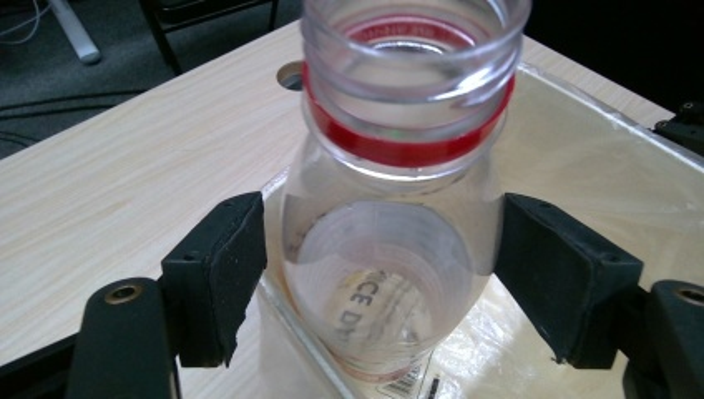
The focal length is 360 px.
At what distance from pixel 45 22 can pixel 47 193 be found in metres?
1.716

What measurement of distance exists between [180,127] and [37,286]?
0.557ft

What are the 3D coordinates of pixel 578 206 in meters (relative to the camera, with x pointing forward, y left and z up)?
(0.188, -0.119, -0.004)

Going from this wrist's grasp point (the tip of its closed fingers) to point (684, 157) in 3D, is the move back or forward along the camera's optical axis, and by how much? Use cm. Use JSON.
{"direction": "forward", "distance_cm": 3.0}

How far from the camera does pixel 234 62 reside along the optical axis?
39.9 centimetres

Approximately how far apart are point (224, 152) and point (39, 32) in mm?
1722

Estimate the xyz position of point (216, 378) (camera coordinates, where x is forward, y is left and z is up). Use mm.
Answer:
(228, 86, -113)

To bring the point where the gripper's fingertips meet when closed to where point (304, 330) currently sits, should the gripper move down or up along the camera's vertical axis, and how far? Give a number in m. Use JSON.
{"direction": "down", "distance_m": 0.024}

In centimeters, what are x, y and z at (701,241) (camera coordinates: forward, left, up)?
(15.3, -14.9, -1.8)

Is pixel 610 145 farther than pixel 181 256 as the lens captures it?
Yes

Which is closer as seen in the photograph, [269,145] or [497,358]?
[497,358]

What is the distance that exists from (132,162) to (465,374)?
1.049 feet

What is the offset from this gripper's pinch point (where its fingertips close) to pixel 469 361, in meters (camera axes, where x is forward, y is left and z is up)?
(0.116, -0.065, -0.096)

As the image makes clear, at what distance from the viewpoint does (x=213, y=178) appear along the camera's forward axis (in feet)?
1.022

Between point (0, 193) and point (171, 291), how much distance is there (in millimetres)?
352

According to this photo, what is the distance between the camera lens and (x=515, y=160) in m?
0.203

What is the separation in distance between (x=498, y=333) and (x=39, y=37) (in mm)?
1941

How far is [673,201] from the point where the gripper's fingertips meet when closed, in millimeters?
134

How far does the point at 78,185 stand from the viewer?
307 millimetres

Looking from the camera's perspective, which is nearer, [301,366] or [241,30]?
[301,366]

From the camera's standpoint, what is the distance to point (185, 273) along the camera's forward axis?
0.067 meters

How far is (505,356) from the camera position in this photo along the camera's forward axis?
232 millimetres

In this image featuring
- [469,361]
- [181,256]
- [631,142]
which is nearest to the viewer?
[181,256]

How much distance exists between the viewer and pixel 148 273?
0.264m

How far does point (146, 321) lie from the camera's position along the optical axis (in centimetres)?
5.7

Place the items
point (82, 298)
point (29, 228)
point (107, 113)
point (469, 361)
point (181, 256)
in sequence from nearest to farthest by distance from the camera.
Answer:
point (181, 256) → point (469, 361) → point (82, 298) → point (29, 228) → point (107, 113)

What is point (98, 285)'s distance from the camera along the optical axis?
0.259 m
